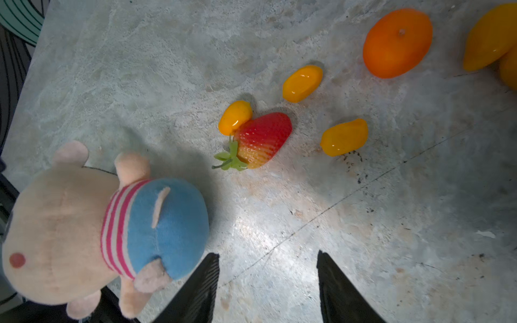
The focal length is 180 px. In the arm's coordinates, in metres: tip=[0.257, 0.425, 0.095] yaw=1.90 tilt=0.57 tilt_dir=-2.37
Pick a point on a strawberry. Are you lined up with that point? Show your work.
Strawberry: at (261, 136)
Going straight down, the gripper lands at: (287, 219)
Gap right in the image ≈ -0.018 m
Gap up in the image ≈ 0.072 m
Image right, in the arm's axes = (cos(yaw), sin(yaw)) = (cos(1.90), sin(1.90)) = (-0.323, 0.946)
Image up, in the arm's axes = (-sin(yaw), cos(yaw)) = (-0.946, -0.323)
Move = gap right · image right + gap up · image up = -0.018 · (-0.323, 0.946) + 0.072 · (-0.946, -0.323) = (-0.062, -0.040) m
New position = tip + move = (0.257, 0.425) + (-0.062, -0.040) = (0.195, 0.385) m
Length of the move = √((-0.062)² + (-0.040)²) = 0.074 m
Lined up (within 0.02 m)? 0.074 ≥ 0.02, so no
